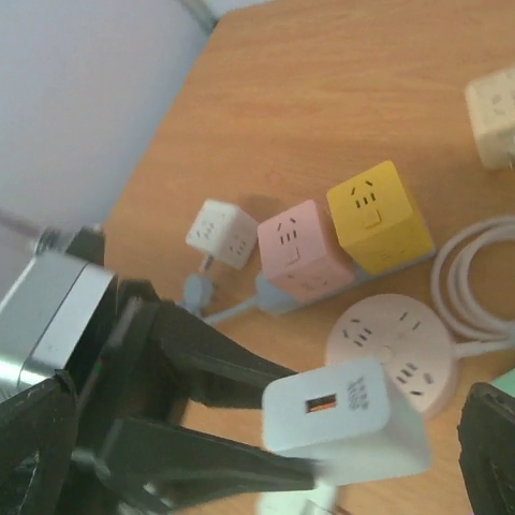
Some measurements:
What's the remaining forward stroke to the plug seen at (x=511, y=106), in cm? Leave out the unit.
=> 27.0
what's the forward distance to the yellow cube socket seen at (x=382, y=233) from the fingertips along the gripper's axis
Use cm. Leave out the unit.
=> 21.6
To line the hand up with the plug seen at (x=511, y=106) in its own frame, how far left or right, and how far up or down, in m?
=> 0.187 right, then 0.034 up
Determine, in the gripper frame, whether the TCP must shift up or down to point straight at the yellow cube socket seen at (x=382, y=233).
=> down
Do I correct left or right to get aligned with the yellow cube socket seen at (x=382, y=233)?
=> right
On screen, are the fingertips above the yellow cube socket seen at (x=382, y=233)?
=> no
